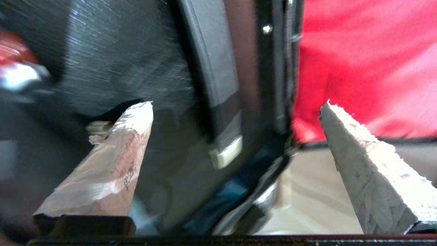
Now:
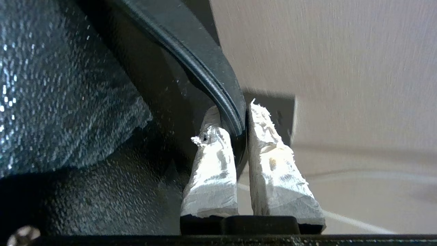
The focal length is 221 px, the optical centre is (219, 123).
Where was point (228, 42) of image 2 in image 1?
out of view
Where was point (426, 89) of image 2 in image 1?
out of view
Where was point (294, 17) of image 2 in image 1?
out of view
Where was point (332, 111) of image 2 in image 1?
out of view
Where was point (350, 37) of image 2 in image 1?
out of view
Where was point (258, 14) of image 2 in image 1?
out of view
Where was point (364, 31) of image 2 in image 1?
out of view
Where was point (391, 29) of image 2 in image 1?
out of view
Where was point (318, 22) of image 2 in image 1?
out of view
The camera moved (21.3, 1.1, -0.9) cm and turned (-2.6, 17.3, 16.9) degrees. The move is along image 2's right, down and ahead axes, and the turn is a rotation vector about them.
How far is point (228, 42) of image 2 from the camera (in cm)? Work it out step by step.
Same point in image 1: out of view, so can't triangulate
Depth ≈ 29.0 cm
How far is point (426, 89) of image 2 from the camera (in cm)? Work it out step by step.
Same point in image 1: out of view, so can't triangulate
Depth ≈ 25.6 cm
